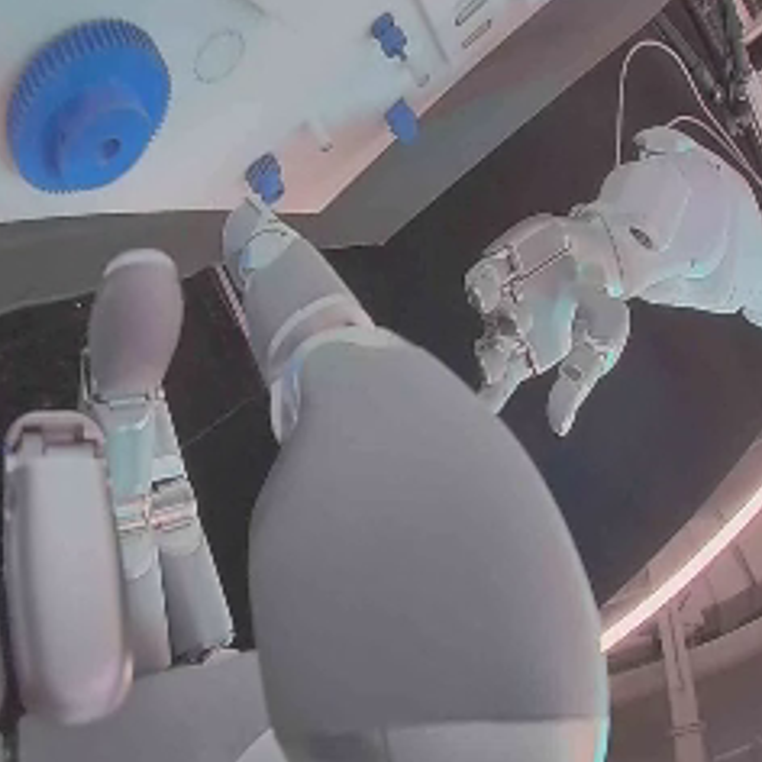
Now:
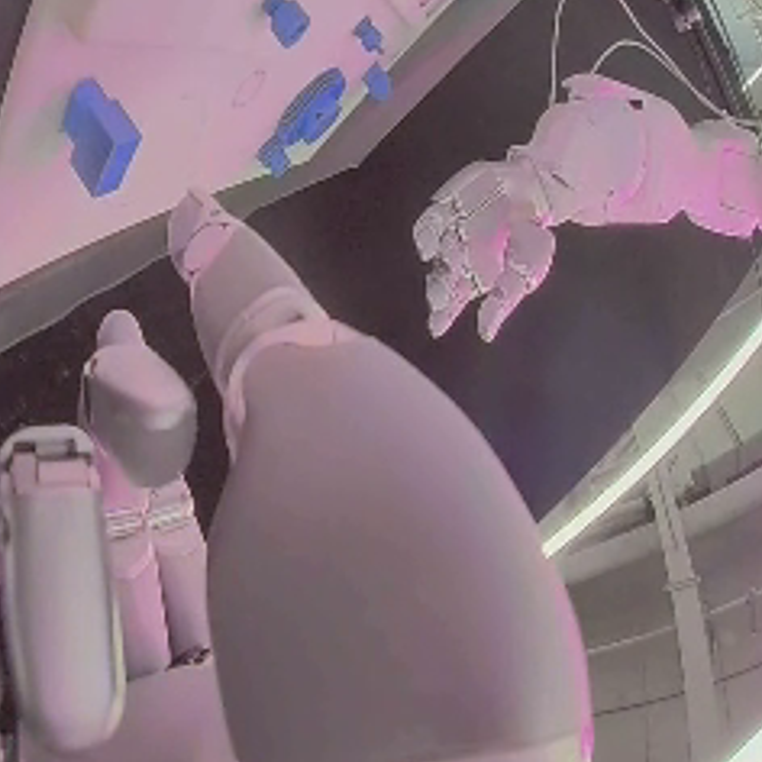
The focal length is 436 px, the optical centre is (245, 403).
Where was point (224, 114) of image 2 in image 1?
[187, 85]
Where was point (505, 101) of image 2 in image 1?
[545, 195]
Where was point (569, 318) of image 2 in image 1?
[594, 440]
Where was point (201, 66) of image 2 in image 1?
out of view
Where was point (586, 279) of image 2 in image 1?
[614, 400]
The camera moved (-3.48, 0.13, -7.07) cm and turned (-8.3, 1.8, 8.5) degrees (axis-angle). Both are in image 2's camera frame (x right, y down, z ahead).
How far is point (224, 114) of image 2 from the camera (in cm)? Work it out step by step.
Same point in image 1: (187, 85)
Lens distortion: too large to triangulate
Depth ≈ 21.6 cm
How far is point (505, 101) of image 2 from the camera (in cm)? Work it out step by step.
Same point in image 1: (545, 195)
Lens distortion: too large to triangulate
Depth ≈ 65.0 cm
